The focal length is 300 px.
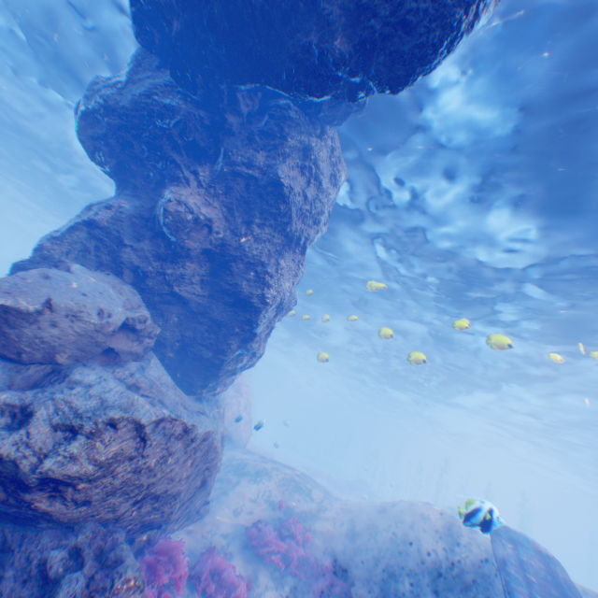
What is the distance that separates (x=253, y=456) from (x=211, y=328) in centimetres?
949

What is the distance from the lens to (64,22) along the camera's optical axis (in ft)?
33.8

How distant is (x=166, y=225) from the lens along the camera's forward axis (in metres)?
7.77

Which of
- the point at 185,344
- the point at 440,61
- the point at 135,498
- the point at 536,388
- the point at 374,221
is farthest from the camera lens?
the point at 536,388

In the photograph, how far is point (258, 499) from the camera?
37.9 feet

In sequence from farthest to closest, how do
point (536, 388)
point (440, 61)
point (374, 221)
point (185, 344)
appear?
point (536, 388) → point (374, 221) → point (185, 344) → point (440, 61)

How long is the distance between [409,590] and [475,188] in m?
12.5

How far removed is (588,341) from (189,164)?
60.8 feet

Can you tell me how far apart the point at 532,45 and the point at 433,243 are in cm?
698

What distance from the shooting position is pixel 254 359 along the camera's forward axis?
11617 mm

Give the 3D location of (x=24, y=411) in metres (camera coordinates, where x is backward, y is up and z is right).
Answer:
(-4.62, -1.74, -4.24)

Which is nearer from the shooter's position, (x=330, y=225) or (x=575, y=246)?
(x=575, y=246)

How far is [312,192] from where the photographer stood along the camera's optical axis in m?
8.91

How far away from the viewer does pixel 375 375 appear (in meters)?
35.9

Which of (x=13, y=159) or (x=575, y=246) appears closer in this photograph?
(x=575, y=246)

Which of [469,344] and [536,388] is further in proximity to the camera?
[536,388]

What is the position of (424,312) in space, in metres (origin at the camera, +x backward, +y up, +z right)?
(-17.89, -0.81, 7.52)

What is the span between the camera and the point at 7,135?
19.5 meters

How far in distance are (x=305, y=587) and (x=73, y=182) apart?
2709 centimetres

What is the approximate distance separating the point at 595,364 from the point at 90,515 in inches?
852

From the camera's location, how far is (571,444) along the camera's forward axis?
28922 mm

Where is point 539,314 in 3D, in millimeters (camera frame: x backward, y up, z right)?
(-13781, -711, 11090)

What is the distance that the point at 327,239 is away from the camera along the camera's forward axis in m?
15.3
